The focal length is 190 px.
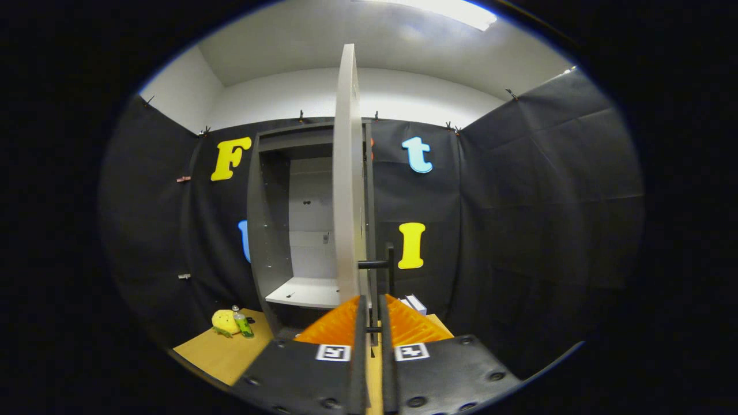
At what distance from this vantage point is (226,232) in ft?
1.71

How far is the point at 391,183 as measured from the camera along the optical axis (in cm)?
56.8

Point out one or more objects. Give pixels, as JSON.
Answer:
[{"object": "white ceiling", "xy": [296, 38]}, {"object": "bright light panel", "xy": [455, 11]}]

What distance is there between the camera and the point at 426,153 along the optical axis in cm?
59.2

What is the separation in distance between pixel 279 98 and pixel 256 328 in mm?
980

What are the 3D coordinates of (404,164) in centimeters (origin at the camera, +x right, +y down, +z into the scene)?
(9.7, -18.5, 57.7)

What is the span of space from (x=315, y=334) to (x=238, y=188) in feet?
2.15

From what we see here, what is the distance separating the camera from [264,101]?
54.6cm

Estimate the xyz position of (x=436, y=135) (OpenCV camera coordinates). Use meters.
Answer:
(0.226, -0.329, 0.601)

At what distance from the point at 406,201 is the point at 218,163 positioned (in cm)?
71.5

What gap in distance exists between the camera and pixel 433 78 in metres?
0.64

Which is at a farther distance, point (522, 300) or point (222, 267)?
point (222, 267)

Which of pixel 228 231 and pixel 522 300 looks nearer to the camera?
pixel 522 300

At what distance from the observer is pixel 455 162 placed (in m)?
0.61

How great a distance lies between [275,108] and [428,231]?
784 mm

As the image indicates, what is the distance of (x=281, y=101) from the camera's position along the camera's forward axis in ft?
1.83

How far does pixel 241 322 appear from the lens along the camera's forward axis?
0.33 metres
